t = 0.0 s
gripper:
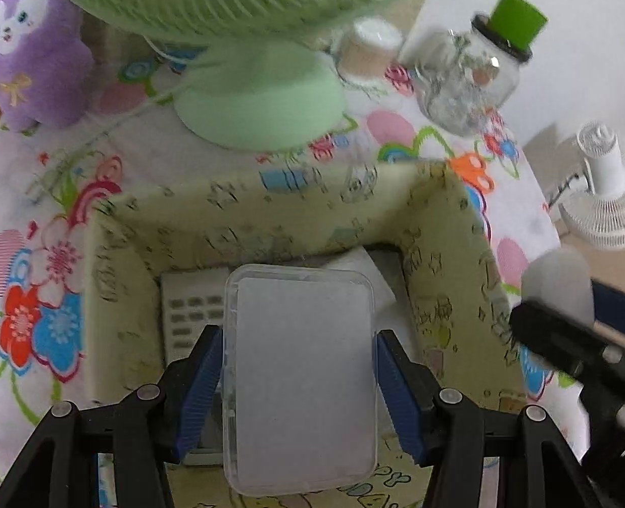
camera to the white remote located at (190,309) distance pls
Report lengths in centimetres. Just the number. 17
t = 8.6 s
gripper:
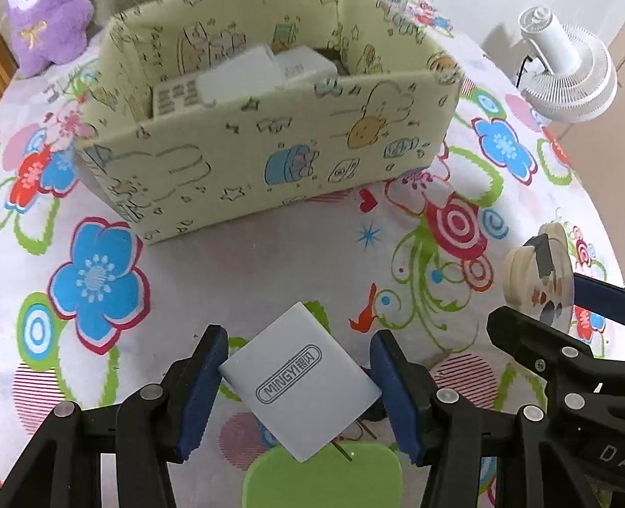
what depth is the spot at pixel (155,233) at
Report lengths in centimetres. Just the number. 17
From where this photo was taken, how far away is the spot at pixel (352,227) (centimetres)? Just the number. 20
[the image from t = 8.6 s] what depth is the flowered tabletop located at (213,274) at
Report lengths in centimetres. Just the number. 18
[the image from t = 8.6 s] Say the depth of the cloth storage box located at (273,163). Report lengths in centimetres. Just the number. 15
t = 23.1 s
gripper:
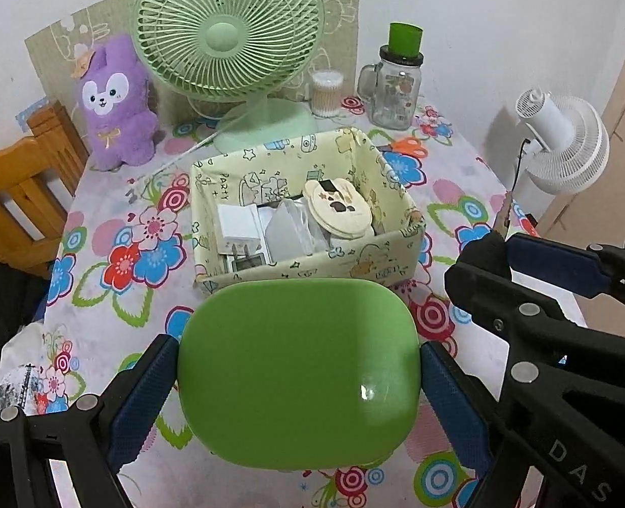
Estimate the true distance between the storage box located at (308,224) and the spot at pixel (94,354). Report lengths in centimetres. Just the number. 28
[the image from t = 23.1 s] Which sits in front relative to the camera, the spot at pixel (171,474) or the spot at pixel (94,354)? spot at pixel (171,474)
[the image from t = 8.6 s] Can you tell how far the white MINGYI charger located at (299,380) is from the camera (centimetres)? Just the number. 10
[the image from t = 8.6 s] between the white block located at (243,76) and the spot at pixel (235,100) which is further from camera white block located at (243,76)
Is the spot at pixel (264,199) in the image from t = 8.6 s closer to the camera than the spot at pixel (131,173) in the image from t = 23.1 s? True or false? True.
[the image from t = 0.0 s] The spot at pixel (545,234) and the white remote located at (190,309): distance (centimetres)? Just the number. 39
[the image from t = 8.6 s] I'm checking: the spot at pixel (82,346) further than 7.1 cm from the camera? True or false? True.
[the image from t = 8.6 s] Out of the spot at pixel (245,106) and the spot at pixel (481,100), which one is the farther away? spot at pixel (481,100)
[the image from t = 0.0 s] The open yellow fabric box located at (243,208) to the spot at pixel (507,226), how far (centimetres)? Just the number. 29
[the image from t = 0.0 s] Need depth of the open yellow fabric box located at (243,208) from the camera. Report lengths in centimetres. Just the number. 14
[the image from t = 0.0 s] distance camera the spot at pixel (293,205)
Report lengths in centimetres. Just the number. 15
